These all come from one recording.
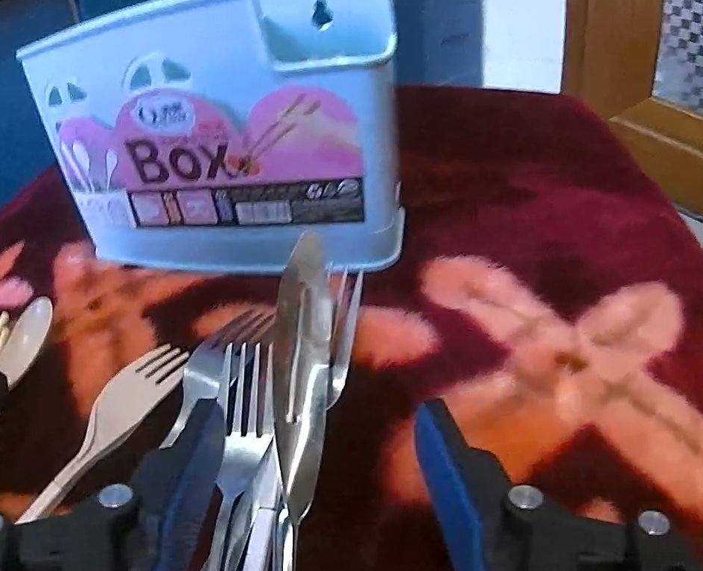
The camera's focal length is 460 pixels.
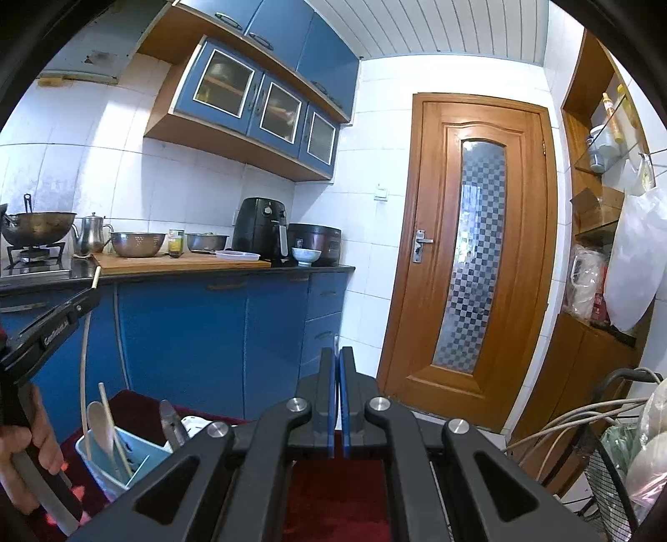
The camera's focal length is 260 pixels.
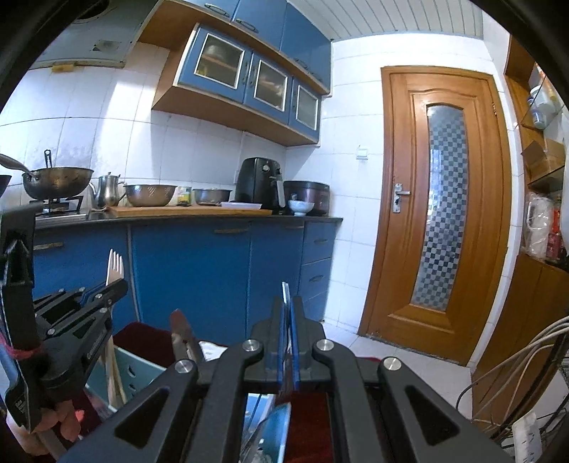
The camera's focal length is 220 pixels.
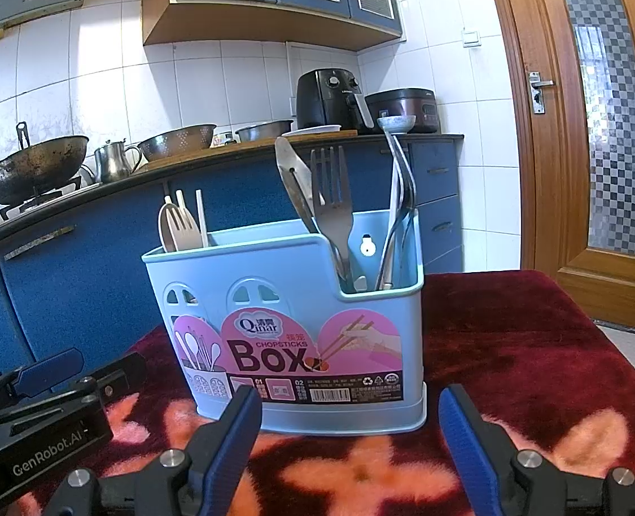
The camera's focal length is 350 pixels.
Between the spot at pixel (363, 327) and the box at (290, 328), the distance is 4.3 centimeters.
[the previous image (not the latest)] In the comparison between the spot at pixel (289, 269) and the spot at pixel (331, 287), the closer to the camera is the spot at pixel (289, 269).
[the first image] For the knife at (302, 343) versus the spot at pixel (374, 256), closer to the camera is the knife at (302, 343).
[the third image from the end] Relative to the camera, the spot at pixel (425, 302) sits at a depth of 134.8 centimeters.
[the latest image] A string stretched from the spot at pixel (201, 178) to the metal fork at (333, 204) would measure 57.9 centimeters.
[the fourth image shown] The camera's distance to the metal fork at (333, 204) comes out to 20.9 centimeters.
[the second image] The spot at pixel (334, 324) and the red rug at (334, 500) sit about 126.1 centimeters from each other.
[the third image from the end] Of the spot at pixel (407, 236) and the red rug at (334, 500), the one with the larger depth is the spot at pixel (407, 236).
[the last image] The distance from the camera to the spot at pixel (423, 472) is 16.6 centimeters.
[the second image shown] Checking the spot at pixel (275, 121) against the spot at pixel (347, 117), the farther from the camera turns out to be the spot at pixel (347, 117).
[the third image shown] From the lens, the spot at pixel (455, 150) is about 91.9 centimeters away.
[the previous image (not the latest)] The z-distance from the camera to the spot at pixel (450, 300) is 103.3 centimeters.
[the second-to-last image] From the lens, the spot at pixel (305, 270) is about 124.7 centimeters away.
